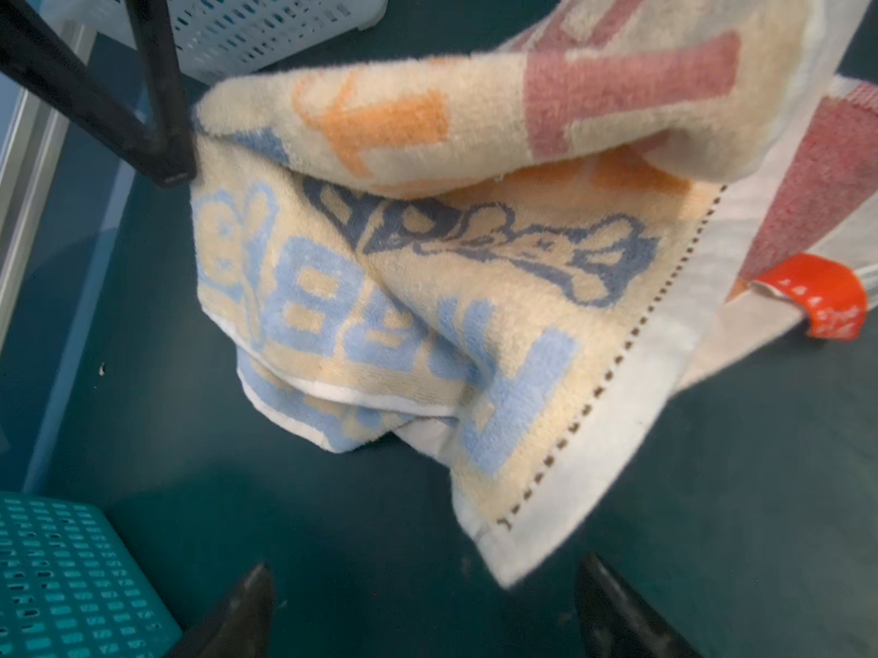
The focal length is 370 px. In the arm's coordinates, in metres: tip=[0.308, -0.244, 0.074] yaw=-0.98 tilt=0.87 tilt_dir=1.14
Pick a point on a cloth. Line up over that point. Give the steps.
Cloth: at (474, 231)
Spot straight below the gripper: (501, 528)
Error right in the picture ≈ 0.005 m, after correcting for the viewing angle (in raw pixels, the point is left of the landing spot)
Error up in the picture ≈ 0.108 m
Picture right, in the arm's axes = (cos(yaw), sin(yaw)) = (cos(-0.98), sin(-0.98)) = (0.557, -0.830)
Picture up, in the arm's axes = (-sin(yaw), cos(yaw)) = (0.830, 0.557)
Move = error right · picture right + error up · picture up = 0.005 · (0.557, -0.830) + 0.108 · (0.830, 0.557) = (0.092, 0.056) m
Goal = tip + move = (0.308, -0.244) + (0.092, 0.056) = (0.400, -0.188) m
Distance to move = √(0.092² + 0.056²) = 0.108 m
Lined up before moving (within 0.02 m)? 0.108 ≥ 0.02, so no
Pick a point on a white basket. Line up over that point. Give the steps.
White basket: at (232, 37)
Spot straight below the gripper: (501, 528)
Error right in the picture ≈ -0.150 m
Error up in the picture ≈ 0.280 m
Picture right, in the arm's axes = (cos(yaw), sin(yaw)) = (cos(-0.98), sin(-0.98)) = (0.557, -0.830)
Picture up, in the arm's axes = (-sin(yaw), cos(yaw)) = (0.830, 0.557)
Move = error right · picture right + error up · picture up = -0.150 · (0.557, -0.830) + 0.280 · (0.830, 0.557) = (0.149, 0.280) m
Goal = tip + move = (0.308, -0.244) + (0.149, 0.280) = (0.457, 0.036) m
Distance to move = √(0.149² + 0.280²) = 0.317 m
Lined up before moving (within 0.02 m)? 0.317 ≥ 0.02, so no
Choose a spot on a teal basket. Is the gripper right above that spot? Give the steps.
Teal basket: at (24, 579)
Spot straight below the gripper: (501, 528)
Error right in the picture ≈ -0.239 m
Error up in the picture ≈ -0.032 m
Picture right, in the arm's axes = (cos(yaw), sin(yaw)) = (cos(-0.98), sin(-0.98)) = (0.557, -0.830)
Picture up, in the arm's axes = (-sin(yaw), cos(yaw)) = (0.830, 0.557)
Move = error right · picture right + error up · picture up = -0.239 · (0.557, -0.830) + (-0.032) · (0.830, 0.557) = (-0.160, 0.181) m
Goal = tip + move = (0.308, -0.244) + (-0.160, 0.181) = (0.148, -0.063) m
Distance to move = √((-0.160)² + 0.181²) = 0.242 m
Lined up (within 0.02 m)? 0.242 ≥ 0.02, so no
